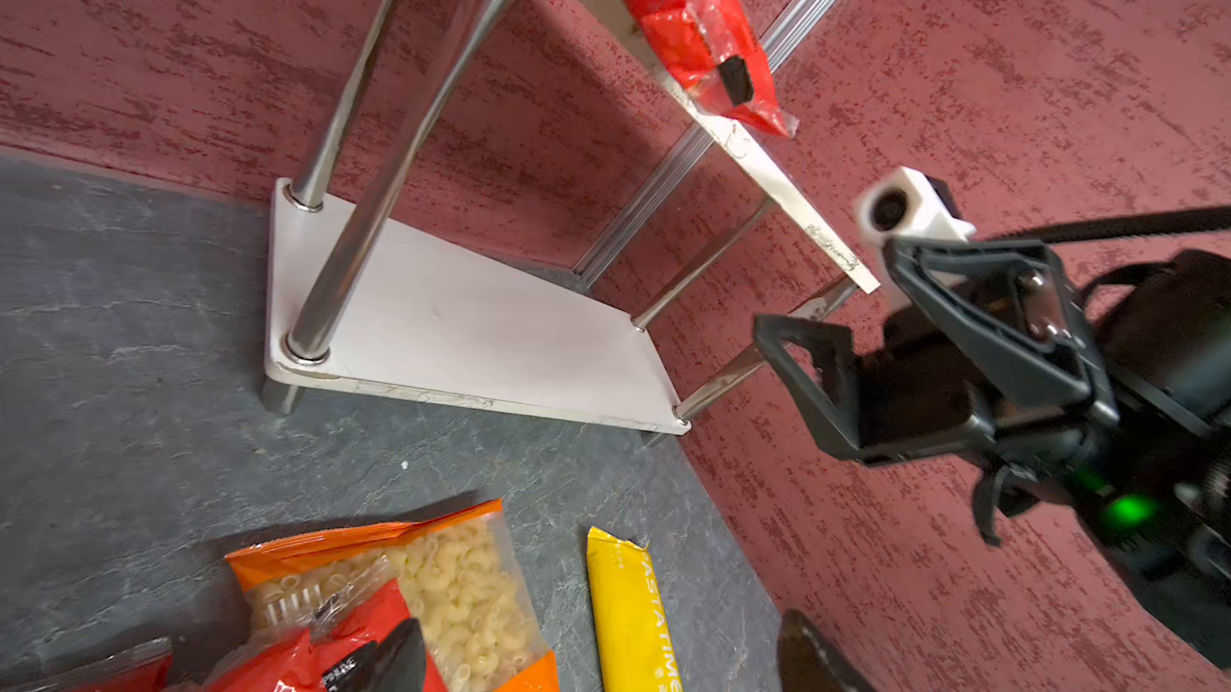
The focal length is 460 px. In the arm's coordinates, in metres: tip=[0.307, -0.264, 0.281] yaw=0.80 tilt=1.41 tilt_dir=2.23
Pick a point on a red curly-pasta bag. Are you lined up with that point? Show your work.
Red curly-pasta bag: pixel (685, 7)
Spot straight below the gripper: below the picture
Gap right in the picture: about -0.035 m
Gap up in the picture: about 0.148 m
Picture right, in the arm's axes = (cos(yaw), sin(yaw)) = (cos(0.80), sin(0.80)) = (0.697, 0.717)
Picture up, in the arm's axes = (-sin(yaw), cos(yaw)) = (-0.717, 0.697)
Move = gap right * picture right + gap up * picture up = -0.035 * (0.697, 0.717) + 0.148 * (-0.717, 0.697) = (-0.131, 0.078) m
New position = tip + move = (0.307, -0.264) + (-0.131, 0.078) = (0.176, -0.186) m
Distance to move = sqrt((-0.131)^2 + 0.078^2) = 0.152 m
Lined up (within 0.02 m)? 0.152 >= 0.02, so no
